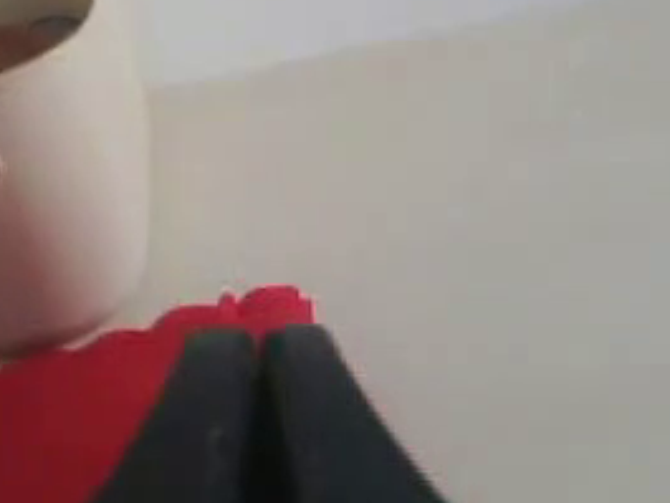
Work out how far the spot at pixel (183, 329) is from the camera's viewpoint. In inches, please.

The range from the camera to the spot at pixel (183, 329) is 21.9 inches.

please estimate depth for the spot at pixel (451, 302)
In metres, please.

In camera coordinates, the spot at pixel (451, 302) has a depth of 0.549 metres.

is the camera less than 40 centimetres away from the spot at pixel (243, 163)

no

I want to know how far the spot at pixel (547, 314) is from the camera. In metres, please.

The z-distance from the camera to the spot at pixel (547, 314) is 0.534 metres.

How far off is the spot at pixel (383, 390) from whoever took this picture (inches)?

Along the camera's viewing axis, the spot at pixel (383, 390) is 20.1 inches out.

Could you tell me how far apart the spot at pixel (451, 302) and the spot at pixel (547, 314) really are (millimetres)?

As the crow flies, the spot at pixel (451, 302) to the spot at pixel (547, 314) is 41 millimetres.

